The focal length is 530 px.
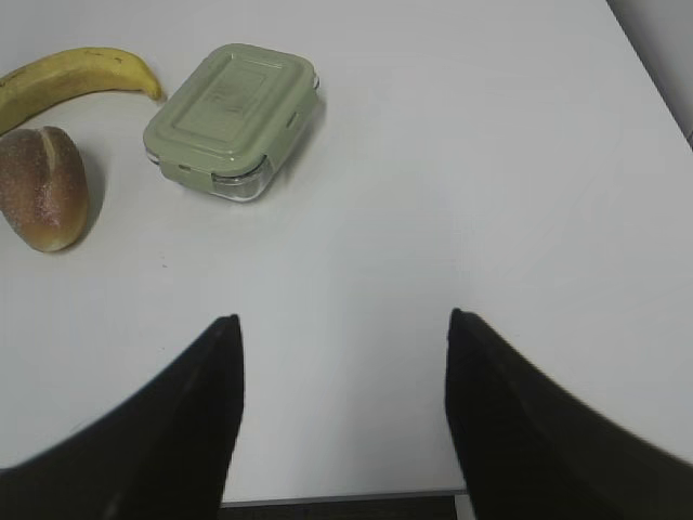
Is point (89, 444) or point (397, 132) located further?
point (397, 132)

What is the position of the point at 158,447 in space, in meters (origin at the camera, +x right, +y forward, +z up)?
(-0.025, 0.071, -0.028)

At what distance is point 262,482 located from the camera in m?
0.315

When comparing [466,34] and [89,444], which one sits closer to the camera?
[89,444]

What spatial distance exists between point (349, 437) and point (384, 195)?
0.628ft

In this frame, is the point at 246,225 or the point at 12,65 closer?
the point at 246,225

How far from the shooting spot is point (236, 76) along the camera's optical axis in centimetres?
44.2

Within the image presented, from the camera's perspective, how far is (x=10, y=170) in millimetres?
388

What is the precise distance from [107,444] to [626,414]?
1.082ft

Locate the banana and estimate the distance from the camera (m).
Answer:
(75,78), 0.510 m

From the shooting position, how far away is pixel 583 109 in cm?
47.3

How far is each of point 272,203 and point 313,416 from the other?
0.178 metres

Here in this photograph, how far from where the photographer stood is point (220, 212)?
0.433 m

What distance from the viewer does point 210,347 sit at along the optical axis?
0.327 ft

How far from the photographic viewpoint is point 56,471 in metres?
0.065

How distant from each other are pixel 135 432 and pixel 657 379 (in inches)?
13.61

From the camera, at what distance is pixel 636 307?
0.362 meters

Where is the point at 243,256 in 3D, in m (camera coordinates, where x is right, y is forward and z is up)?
(-0.081, 0.407, -0.013)

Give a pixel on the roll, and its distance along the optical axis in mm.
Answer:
(44, 185), 391 mm
